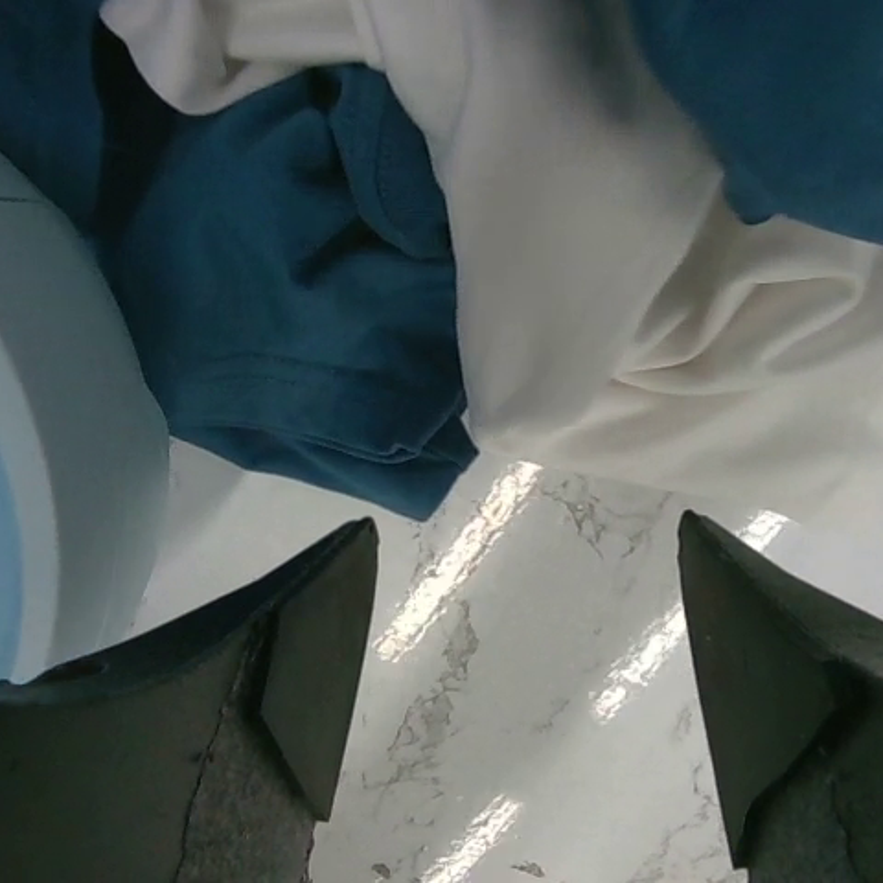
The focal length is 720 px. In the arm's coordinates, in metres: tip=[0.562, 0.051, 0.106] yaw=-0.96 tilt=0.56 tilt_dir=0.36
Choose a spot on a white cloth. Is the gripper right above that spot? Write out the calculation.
White cloth: at (655, 341)
Spot straight below the gripper: (489, 423)
Offset right in the image ≈ 0.042 m
Offset up in the image ≈ 0.029 m
Image right, in the arm's axes = (cos(yaw), sin(yaw)) = (cos(-0.96), sin(-0.96)) = (0.574, -0.819)
Image up, in the arm's axes = (-sin(yaw), cos(yaw)) = (0.819, 0.574)
Move = offset right × image right + offset up × image up = 0.042 × (0.574, -0.819) + 0.029 × (0.819, 0.574) = (0.048, -0.018) m
New position = tip + move = (0.562, 0.051) + (0.048, -0.018) = (0.610, 0.033) m
Distance to move = √(0.048² + (-0.018)²) = 0.051 m
Lined up (within 0.02 m)? 0.051 ≥ 0.02, so no
